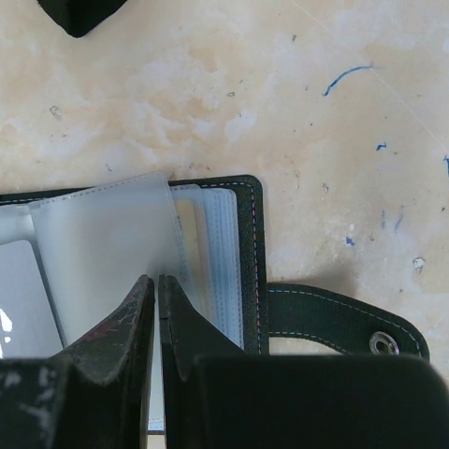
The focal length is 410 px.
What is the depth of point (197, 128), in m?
0.152
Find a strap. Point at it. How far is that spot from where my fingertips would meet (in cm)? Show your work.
Where the fingertips would meet: pixel (157, 283), depth ≈ 14.9 cm
Strap: pixel (312, 313), depth ≈ 15.3 cm
Ahead = object depth - fingertip depth = 15.3 - 14.9 = 0.4 cm
Right of the fingertips ≈ 5.9 cm
Down from the fingertips ≈ 1.2 cm
Straight-line distance = √(ahead² + right² + down²) = √(0.4² + 5.9² + 1.2²) = 6.0 cm
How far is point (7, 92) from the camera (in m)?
0.161
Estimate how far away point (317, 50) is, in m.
0.142
